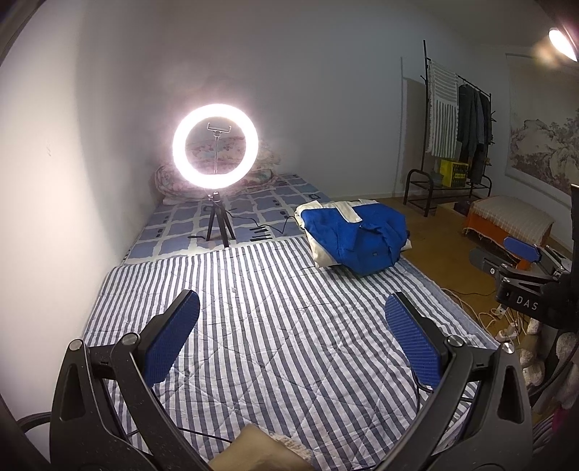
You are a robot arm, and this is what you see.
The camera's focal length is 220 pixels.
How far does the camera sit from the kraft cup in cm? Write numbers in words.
kraft cup not visible

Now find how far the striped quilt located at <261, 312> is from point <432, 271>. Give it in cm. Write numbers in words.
one hundred five centimetres

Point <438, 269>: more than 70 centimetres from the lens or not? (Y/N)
Y

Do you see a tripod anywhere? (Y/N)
Y

